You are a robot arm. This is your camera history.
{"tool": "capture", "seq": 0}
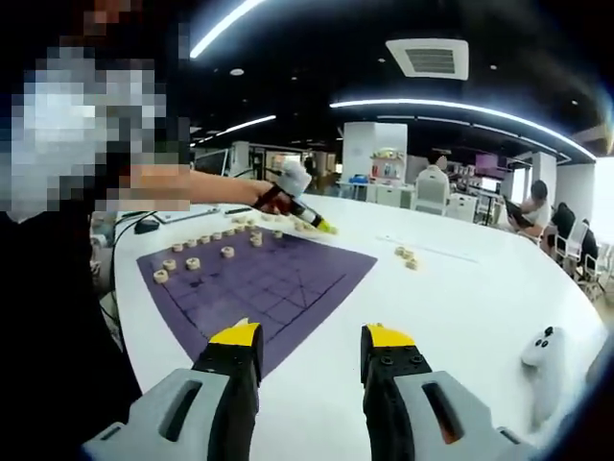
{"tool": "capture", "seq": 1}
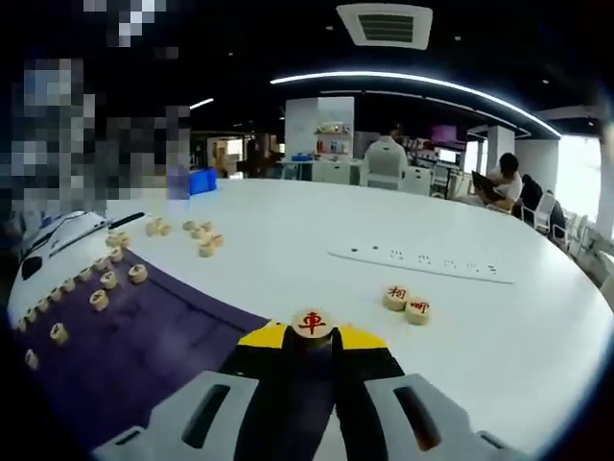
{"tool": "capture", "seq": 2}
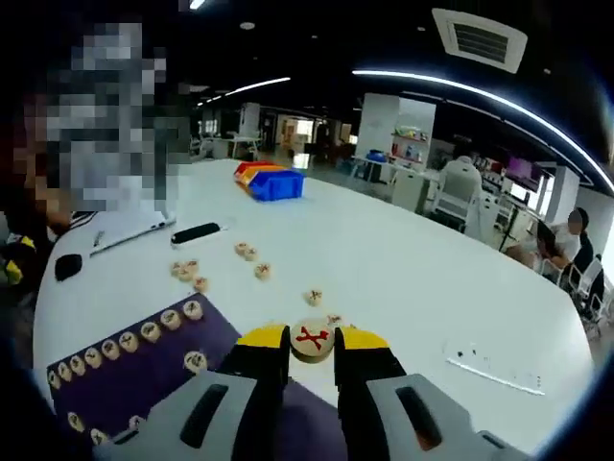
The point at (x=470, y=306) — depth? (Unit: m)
~0.3m.
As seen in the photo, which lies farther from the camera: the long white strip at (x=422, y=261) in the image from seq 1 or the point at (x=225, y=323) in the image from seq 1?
The long white strip at (x=422, y=261) in the image from seq 1.
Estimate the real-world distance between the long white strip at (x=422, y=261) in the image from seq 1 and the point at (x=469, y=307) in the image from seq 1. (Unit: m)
~0.1m.
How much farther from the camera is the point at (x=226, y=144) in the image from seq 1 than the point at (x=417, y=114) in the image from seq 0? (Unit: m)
0.8m.
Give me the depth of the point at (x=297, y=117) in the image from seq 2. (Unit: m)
~4.9m.
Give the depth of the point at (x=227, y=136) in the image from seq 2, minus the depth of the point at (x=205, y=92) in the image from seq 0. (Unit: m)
2.0m.
